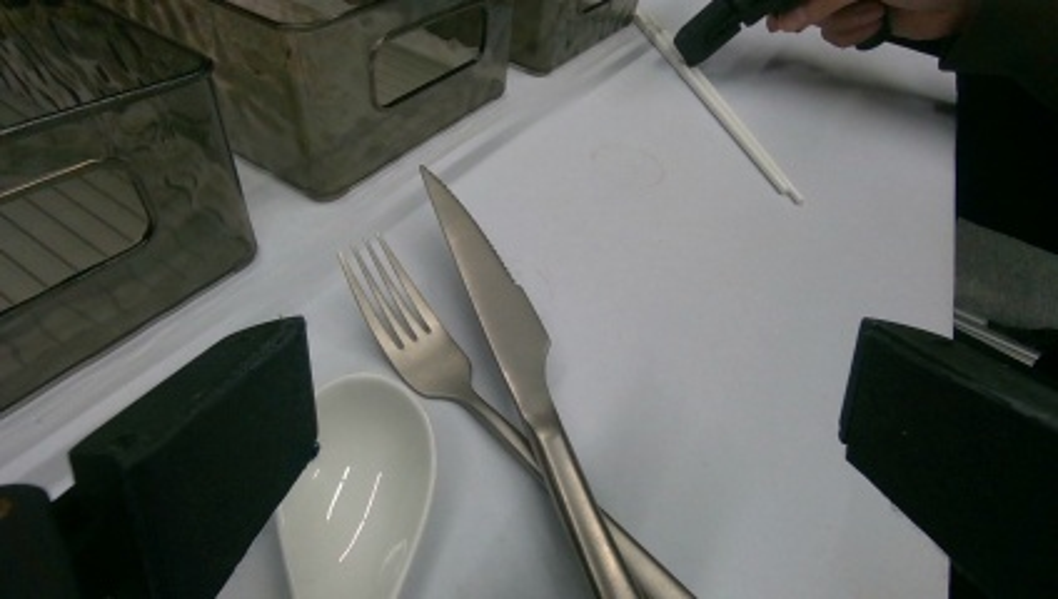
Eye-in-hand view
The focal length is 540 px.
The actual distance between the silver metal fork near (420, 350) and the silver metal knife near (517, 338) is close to 1.4 inches.
